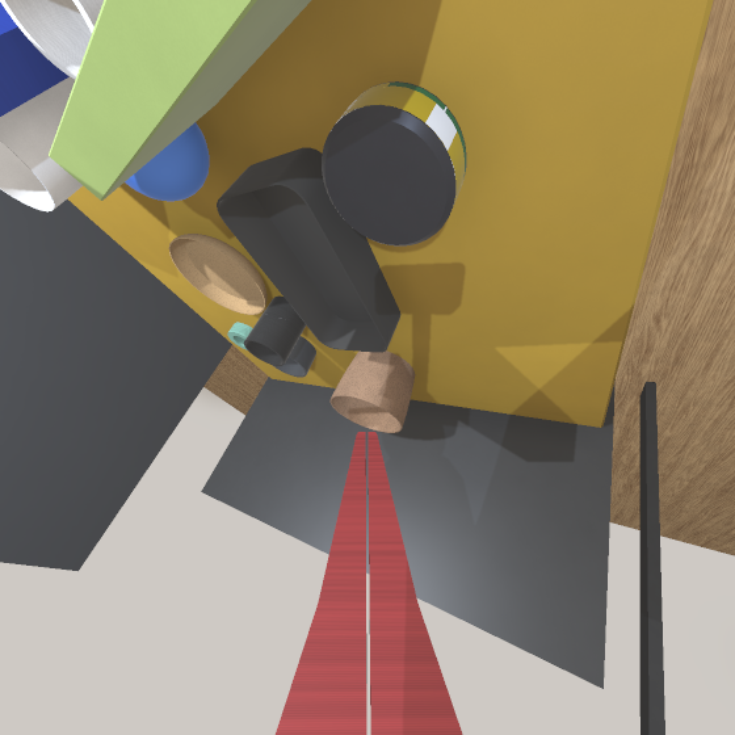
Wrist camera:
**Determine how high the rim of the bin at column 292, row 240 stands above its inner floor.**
41 millimeters.

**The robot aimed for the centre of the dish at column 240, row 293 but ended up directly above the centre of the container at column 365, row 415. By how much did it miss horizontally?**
235 millimeters.

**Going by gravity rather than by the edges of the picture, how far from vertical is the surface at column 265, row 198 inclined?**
88 degrees.

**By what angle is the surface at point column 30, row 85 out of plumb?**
0 degrees.

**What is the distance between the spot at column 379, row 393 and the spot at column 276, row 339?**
136 millimeters.

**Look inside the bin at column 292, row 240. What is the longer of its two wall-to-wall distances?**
182 millimeters.

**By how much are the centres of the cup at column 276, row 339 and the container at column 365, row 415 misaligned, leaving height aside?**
148 millimeters.

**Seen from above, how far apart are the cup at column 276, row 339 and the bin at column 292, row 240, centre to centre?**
135 millimeters.

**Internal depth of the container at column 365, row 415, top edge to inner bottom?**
70 millimeters.

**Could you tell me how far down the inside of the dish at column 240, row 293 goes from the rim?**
16 millimeters.

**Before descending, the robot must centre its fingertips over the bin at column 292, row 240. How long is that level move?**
135 millimeters.

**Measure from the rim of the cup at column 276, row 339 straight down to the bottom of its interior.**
62 millimeters.

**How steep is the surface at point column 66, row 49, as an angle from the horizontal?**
88 degrees.

